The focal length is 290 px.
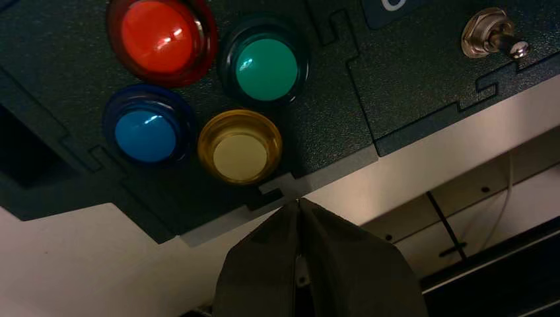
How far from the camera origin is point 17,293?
26.7cm

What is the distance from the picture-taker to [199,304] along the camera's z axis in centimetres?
30.6

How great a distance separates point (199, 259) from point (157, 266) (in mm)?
40

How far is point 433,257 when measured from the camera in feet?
1.401

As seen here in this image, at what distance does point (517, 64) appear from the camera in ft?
0.387

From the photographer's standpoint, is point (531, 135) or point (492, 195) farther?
point (492, 195)

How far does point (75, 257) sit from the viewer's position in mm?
254

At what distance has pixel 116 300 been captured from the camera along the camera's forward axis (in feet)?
0.944

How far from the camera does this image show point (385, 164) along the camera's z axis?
0.792 feet

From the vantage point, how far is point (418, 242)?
16.11 inches

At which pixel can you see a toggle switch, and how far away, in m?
(491, 36), 0.103 m

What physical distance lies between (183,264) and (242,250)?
22.1 cm

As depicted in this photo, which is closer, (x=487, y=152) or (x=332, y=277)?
(x=332, y=277)

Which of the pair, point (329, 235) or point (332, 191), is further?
point (332, 191)

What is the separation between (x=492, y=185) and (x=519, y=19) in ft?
1.178

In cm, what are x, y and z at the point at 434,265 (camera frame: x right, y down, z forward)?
(23.7, 16.2, 43.6)

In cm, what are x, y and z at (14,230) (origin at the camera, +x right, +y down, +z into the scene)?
(-21.8, 5.8, 23.3)

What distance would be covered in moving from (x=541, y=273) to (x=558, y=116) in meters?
0.150

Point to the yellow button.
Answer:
(240, 147)
